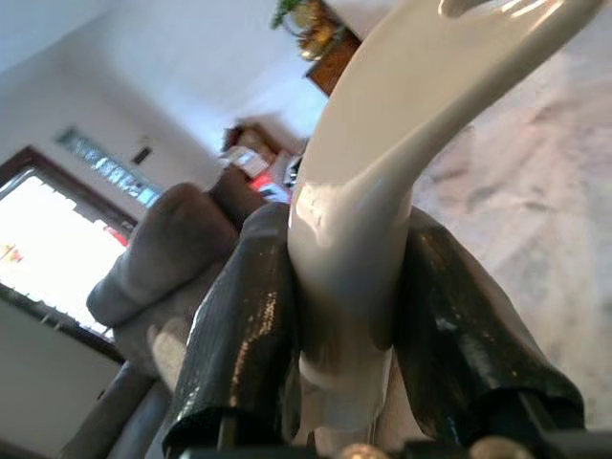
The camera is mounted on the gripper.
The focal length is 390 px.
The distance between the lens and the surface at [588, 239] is 98.3 cm.
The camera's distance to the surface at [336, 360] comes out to 7.8 cm.
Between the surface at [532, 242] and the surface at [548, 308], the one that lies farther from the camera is the surface at [532, 242].
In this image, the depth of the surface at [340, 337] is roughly 7.4 cm.
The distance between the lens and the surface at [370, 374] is 8.3 cm.
